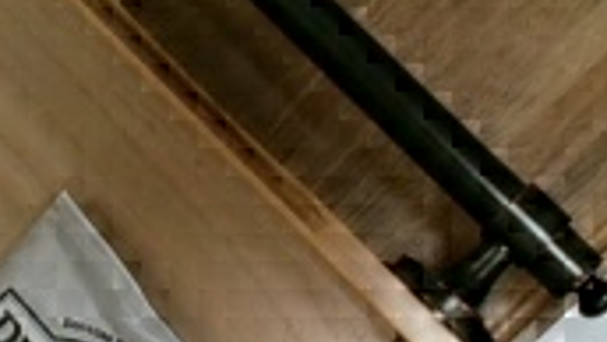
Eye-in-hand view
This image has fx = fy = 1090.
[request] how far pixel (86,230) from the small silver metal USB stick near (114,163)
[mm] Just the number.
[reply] not visible
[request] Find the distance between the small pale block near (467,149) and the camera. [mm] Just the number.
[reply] not in frame
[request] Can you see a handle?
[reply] yep
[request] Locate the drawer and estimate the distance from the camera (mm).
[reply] (75,128), 447 millimetres
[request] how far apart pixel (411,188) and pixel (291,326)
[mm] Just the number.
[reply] 76
